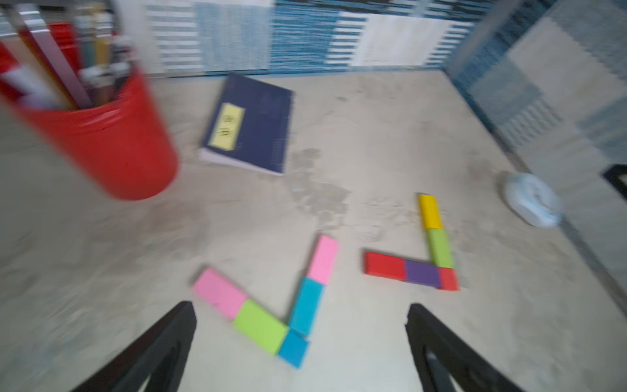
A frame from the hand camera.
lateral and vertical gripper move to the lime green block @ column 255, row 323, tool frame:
55mm left and 154mm down.
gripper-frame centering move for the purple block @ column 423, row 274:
183mm right and 170mm down.
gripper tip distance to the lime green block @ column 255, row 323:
191mm.
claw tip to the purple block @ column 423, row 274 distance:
309mm.
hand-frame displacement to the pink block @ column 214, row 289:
105mm left, 126mm down and 119mm forward.
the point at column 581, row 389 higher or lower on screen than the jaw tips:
Lower.
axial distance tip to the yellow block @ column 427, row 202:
289mm.
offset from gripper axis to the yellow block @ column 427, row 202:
230mm right and 112mm down.
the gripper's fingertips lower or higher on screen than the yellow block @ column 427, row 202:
Lower.
